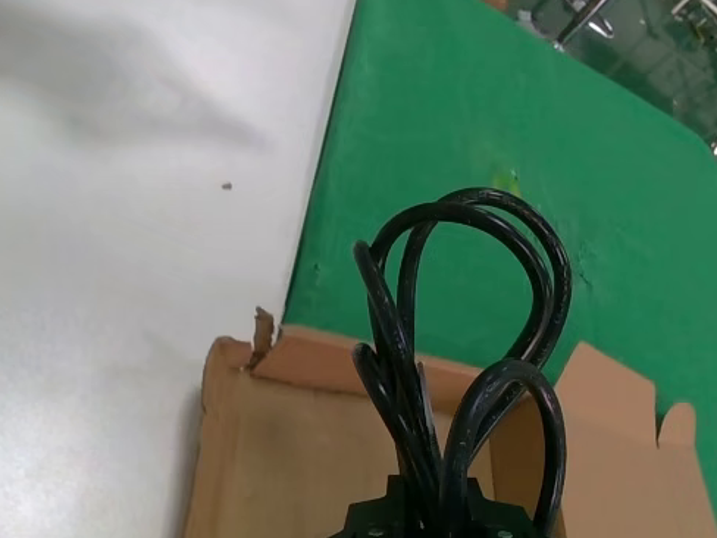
Looking at this photo, what's the depth of the point at (x=456, y=90) (mm)?
Answer: 568 mm.
I need to know: is the point at (x=293, y=390) nearer the camera than the point at (x=689, y=243) is? Answer yes or no.
Answer: Yes.
Give me the depth of the point at (x=237, y=275). I need it in mm.
Answer: 365 mm.
Less than 200 mm between the lens and the point at (x=159, y=138)? Answer yes or no.
Answer: No.
Give the depth of the point at (x=88, y=37) relative to the camera. I need it in mm.
Answer: 409 mm.
